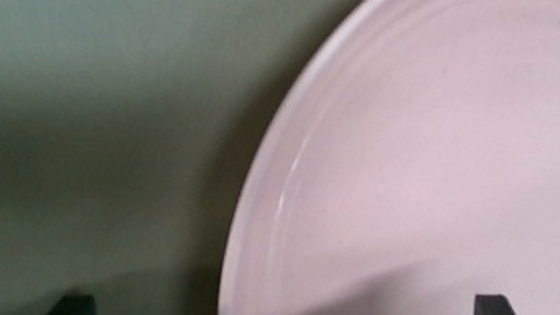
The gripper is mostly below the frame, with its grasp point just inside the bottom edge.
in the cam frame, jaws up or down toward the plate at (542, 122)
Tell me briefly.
Needs to go up.
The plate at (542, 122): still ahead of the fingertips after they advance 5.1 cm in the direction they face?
no
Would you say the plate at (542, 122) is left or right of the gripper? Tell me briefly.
That's right.
